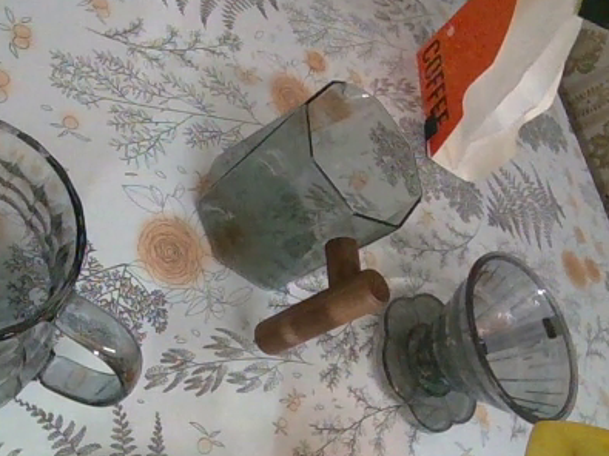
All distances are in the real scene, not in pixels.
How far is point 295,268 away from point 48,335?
14.3 cm

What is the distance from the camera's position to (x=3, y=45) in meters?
0.31

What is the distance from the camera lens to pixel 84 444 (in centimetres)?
25.9

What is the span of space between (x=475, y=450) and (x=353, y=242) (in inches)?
8.51

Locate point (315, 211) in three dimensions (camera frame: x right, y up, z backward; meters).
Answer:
(0.005, 0.008, -0.297)

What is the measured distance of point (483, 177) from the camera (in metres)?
0.59

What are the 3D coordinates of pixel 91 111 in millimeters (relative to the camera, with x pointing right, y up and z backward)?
(-119, 65, -327)

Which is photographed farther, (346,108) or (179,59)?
(179,59)

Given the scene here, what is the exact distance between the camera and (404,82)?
1.852ft

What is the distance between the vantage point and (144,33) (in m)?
0.38

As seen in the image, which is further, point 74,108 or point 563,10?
point 563,10

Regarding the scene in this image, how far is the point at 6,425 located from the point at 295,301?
0.18 m

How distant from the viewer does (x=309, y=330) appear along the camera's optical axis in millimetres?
302

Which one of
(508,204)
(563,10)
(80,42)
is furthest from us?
(508,204)

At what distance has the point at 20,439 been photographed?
242 millimetres

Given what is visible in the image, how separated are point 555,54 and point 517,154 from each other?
0.17 m

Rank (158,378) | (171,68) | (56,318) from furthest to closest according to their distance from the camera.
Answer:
(171,68) > (158,378) > (56,318)

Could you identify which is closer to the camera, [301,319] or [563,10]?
[301,319]

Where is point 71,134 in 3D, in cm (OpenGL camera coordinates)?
(-12.6, 5.1, -31.3)

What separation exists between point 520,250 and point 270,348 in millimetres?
344

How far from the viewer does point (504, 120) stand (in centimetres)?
51.8

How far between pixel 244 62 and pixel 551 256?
14.71 inches

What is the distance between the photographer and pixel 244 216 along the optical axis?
0.32m
